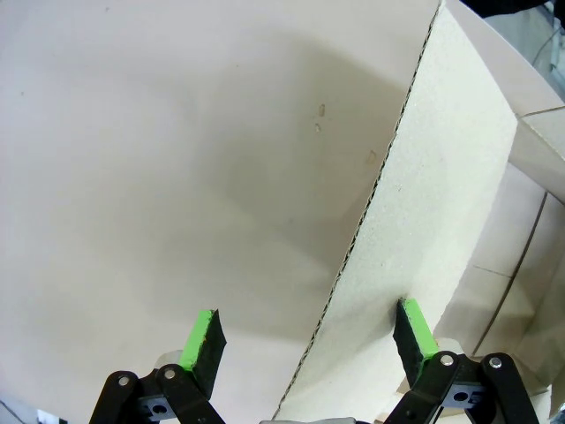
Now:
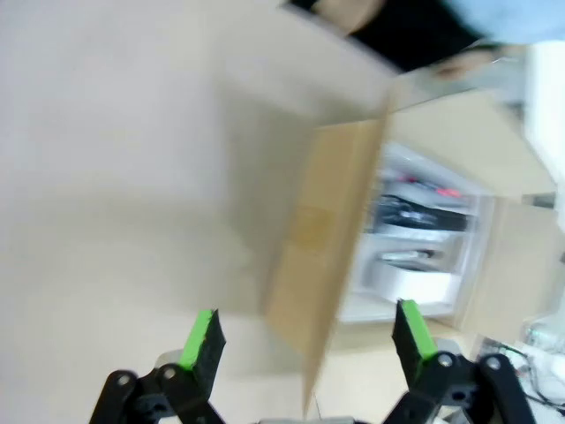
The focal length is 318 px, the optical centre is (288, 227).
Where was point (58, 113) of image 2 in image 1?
[82, 64]
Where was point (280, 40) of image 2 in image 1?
out of view
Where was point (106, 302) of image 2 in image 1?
[130, 301]
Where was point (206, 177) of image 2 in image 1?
[275, 159]
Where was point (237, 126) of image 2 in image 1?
[326, 94]
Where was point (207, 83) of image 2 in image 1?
[286, 31]
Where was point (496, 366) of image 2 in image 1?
on the gripper
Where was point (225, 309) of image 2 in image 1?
[279, 328]
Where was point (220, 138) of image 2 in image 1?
[300, 108]
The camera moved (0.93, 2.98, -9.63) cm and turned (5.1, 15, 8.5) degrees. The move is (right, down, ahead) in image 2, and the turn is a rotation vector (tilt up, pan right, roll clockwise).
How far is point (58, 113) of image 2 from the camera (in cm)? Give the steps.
In image 1: (82, 64)
Lens distortion: too large to triangulate
Estimated depth: about 24.0 cm
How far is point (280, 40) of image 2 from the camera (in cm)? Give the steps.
In image 1: out of view, so can't triangulate
Estimated depth: about 33.2 cm
